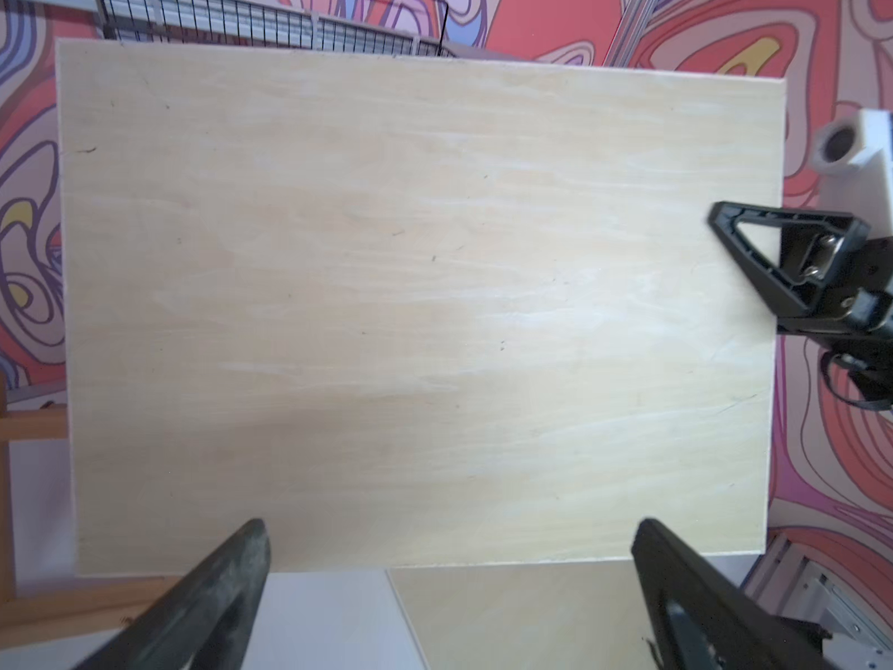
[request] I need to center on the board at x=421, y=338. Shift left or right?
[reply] Hmm, left.
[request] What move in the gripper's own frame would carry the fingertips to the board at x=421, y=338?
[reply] It's 1.8 cm to the left, 2.1 cm down and 14.2 cm forward in the gripper's frame.
